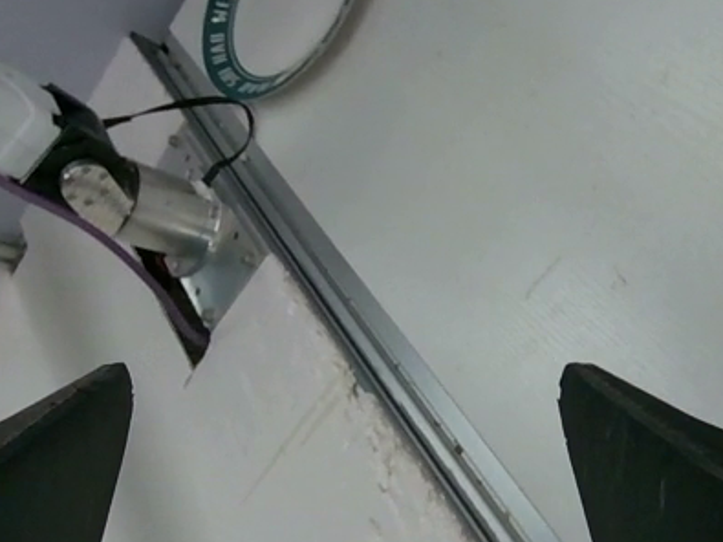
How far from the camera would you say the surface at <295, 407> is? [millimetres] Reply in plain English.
The surface at <295, 407> has a depth from the camera of 491 mm.
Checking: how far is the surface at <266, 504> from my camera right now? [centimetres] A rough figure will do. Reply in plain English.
From the viewpoint of this photo, the surface at <266, 504> is 49 cm away.
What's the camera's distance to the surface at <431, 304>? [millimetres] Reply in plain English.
The estimated depth of the surface at <431, 304> from the camera is 440 mm.
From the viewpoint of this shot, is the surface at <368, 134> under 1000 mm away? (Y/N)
Y
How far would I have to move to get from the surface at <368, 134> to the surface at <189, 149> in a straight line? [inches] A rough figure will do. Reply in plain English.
The 3D distance between the surface at <368, 134> and the surface at <189, 149> comes to 8 in.
